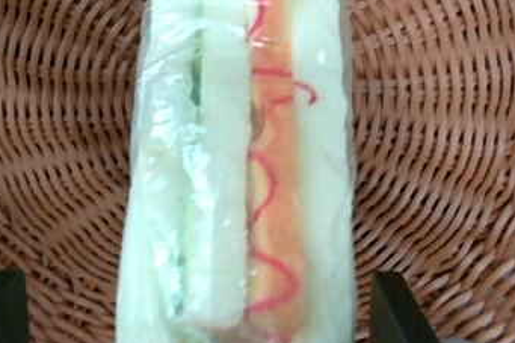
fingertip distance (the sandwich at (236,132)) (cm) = 5.3
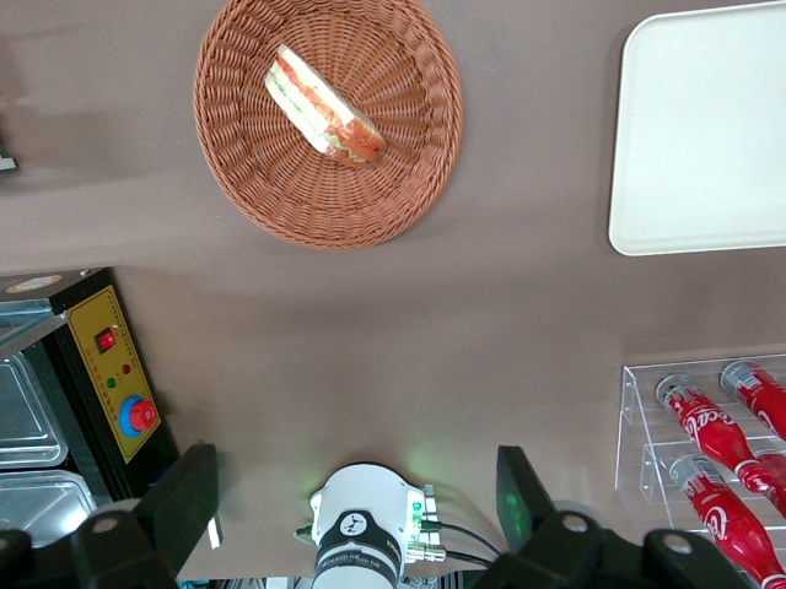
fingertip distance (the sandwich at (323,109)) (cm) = 38.2
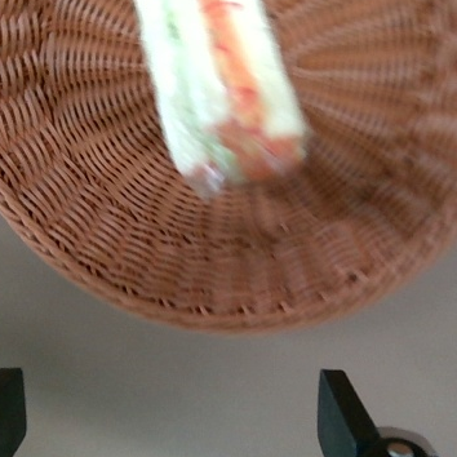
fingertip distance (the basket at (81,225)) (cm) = 16.5
